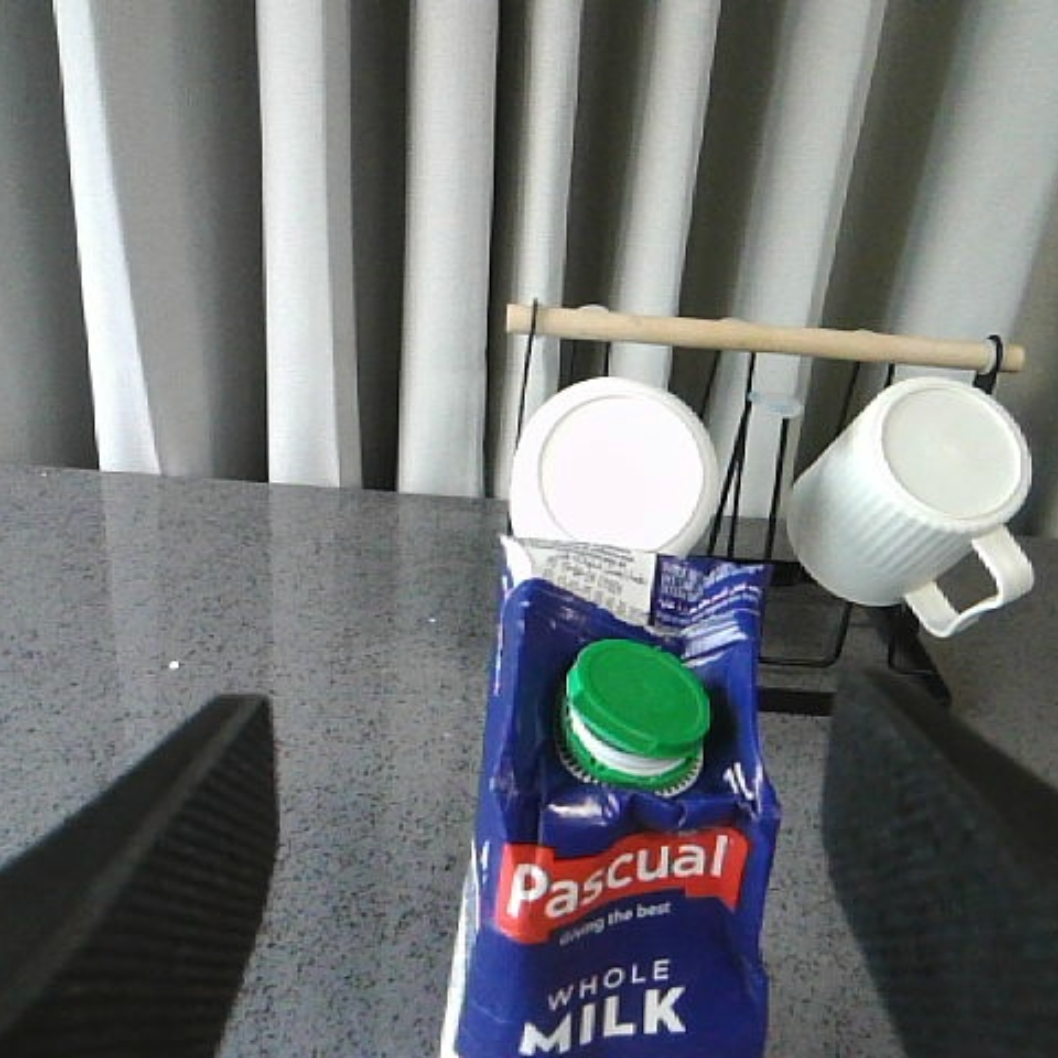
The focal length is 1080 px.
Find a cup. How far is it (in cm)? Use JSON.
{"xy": [922, 483], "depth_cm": 45.4}
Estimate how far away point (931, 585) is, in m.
0.513
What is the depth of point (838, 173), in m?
0.604
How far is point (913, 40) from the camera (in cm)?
61.5
